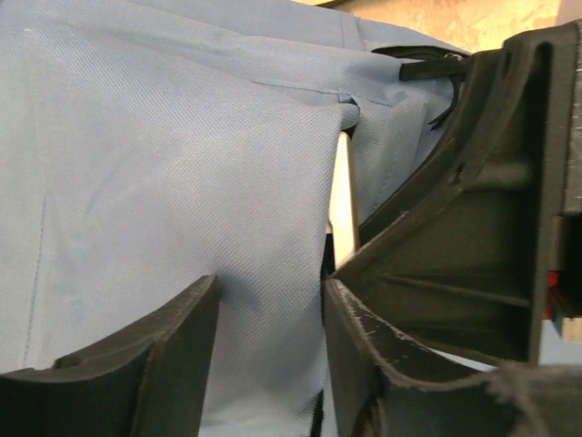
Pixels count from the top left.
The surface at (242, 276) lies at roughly 14.5 centimeters from the camera.
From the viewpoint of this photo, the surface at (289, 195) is 14.1 centimeters away.
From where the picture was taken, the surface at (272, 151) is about 14.2 centimeters away.
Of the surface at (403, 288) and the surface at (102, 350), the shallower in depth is the surface at (102, 350).
